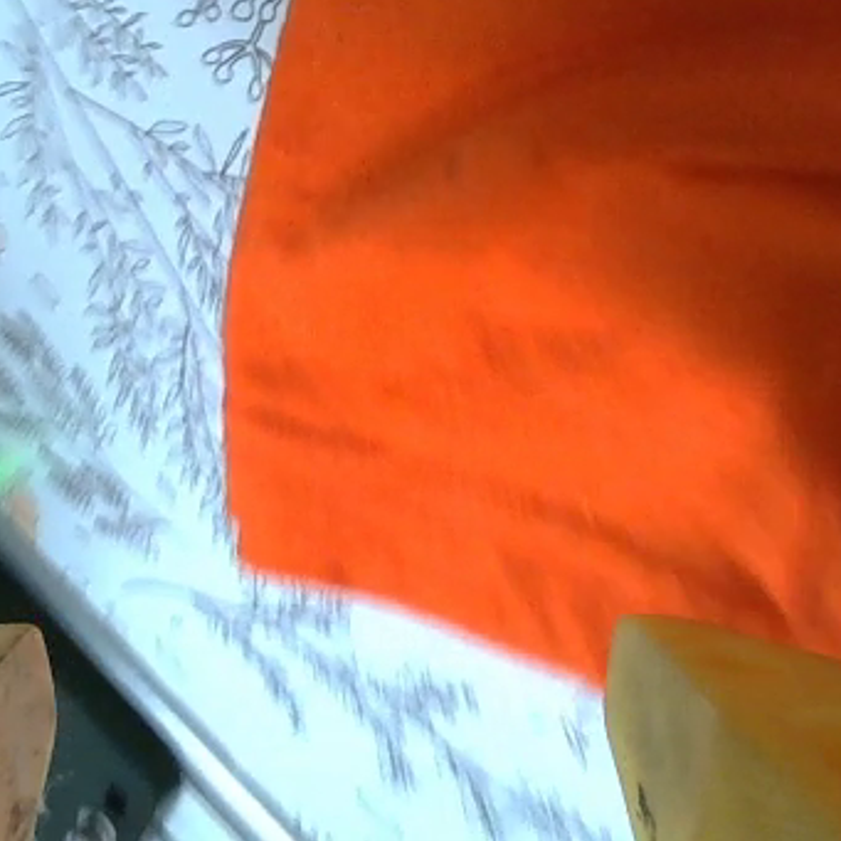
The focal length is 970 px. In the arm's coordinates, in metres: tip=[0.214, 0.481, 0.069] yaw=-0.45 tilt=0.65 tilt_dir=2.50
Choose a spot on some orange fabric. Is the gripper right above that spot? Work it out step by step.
Orange fabric: pixel (664, 284)
Where the gripper would land: (548, 459)
Offset right in the picture ≈ 0.014 m
Offset up in the picture ≈ 0.028 m
Picture right, in the arm's axes = (cos(yaw), sin(yaw)) = (cos(-0.45), sin(-0.45)) = (0.900, -0.435)
Picture up, in the arm's axes = (-sin(yaw), cos(yaw)) = (0.435, 0.900)
Move = offset right * picture right + offset up * picture up = 0.014 * (0.900, -0.435) + 0.028 * (0.435, 0.900) = (0.025, 0.019) m
Target = tip + move = (0.214, 0.481) + (0.025, 0.019) = (0.239, 0.500) m
Length of the move = sqrt(0.025^2 + 0.019^2) = 0.031 m
Lined up (within 0.02 m)? 0.031 >= 0.02, so no
